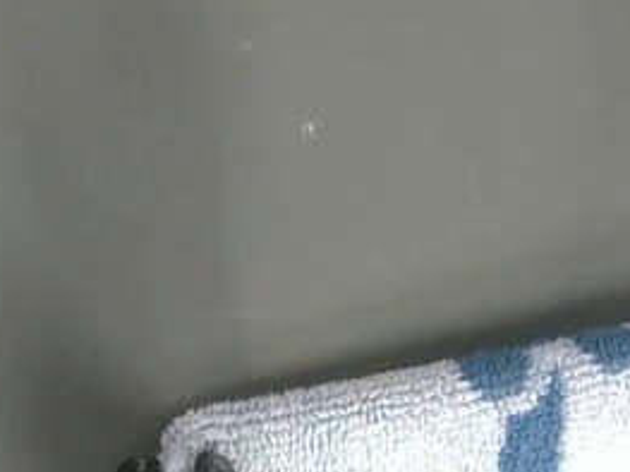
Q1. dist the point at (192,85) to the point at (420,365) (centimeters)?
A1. 6.1

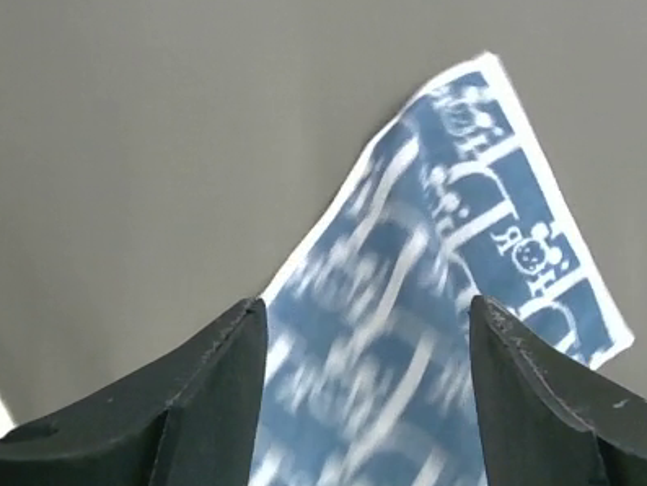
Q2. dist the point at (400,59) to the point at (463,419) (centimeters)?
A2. 24.5

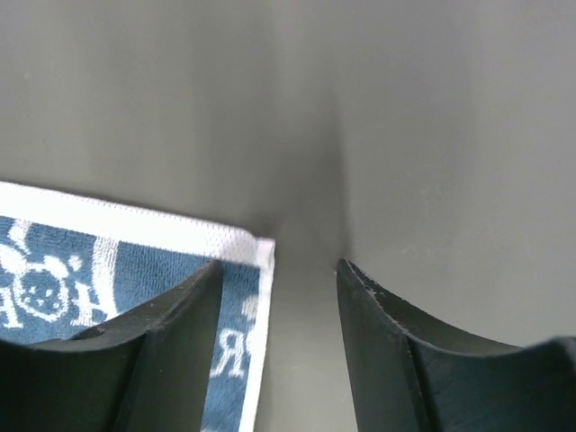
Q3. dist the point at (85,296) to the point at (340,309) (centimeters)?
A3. 11.6

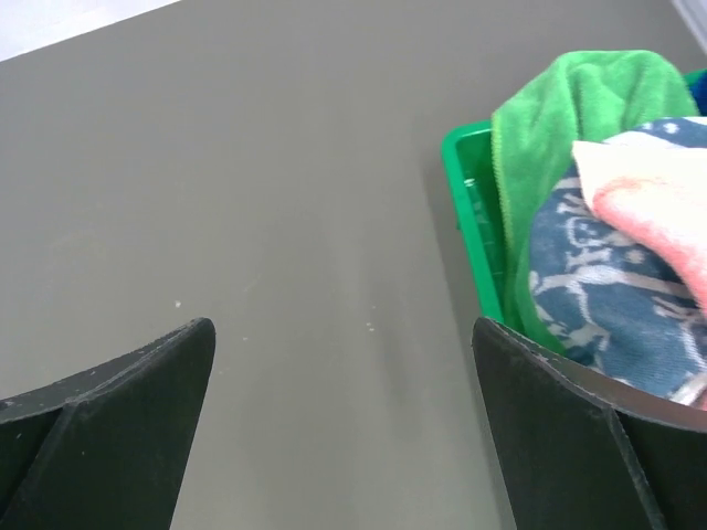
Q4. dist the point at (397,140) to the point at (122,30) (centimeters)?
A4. 40.4

